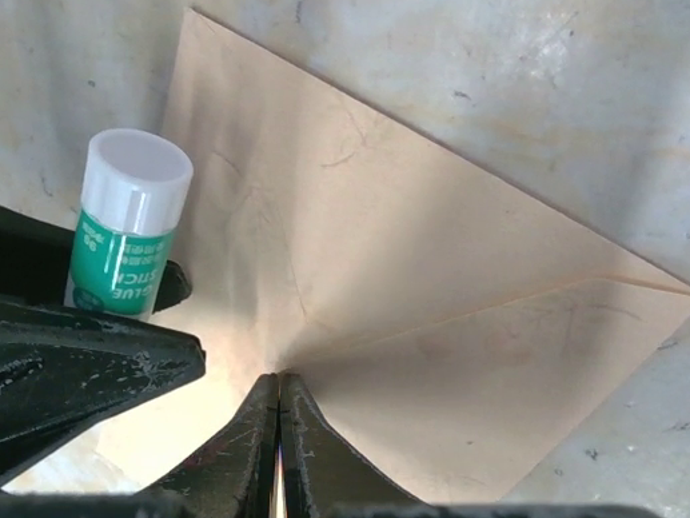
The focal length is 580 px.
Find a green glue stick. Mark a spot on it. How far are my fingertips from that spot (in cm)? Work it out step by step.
Where the fingertips would meet: at (281, 386), depth ≈ 14.9 cm
Green glue stick: at (136, 170), depth ≈ 10.4 cm
Ahead = object depth - fingertip depth = 10.4 - 14.9 = -4.5 cm
Right of the fingertips ≈ -2.5 cm
Down from the fingertips ≈ -4.5 cm
Straight-line distance = √(ahead² + right² + down²) = √((-4.5)² + (-2.5)² + (-4.5)²) = 6.8 cm
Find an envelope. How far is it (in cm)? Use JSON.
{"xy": [397, 282], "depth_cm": 12.3}
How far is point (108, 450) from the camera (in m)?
0.217
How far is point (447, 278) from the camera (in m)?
0.117
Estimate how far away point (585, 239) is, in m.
0.100
